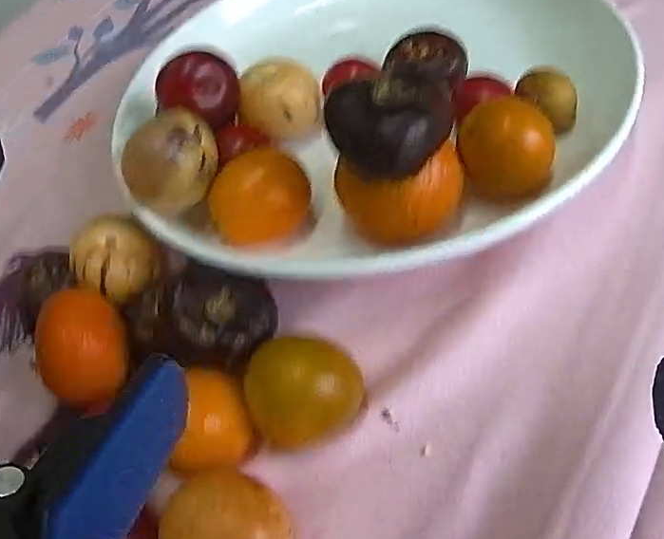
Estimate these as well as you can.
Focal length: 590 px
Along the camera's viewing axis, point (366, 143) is eighteen centimetres out.
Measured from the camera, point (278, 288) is twenty-three centimetres away.
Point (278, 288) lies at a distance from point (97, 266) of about eight centimetres.
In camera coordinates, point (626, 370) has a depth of seventeen centimetres.
